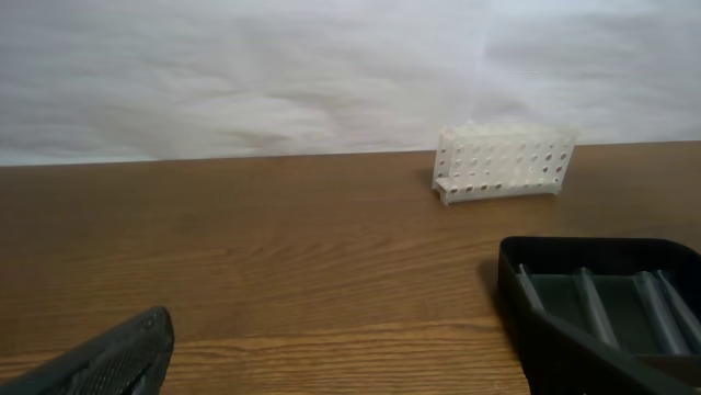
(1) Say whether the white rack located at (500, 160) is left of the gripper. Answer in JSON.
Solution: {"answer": false}
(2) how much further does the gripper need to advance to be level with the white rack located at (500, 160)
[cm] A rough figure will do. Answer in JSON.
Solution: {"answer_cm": 38}
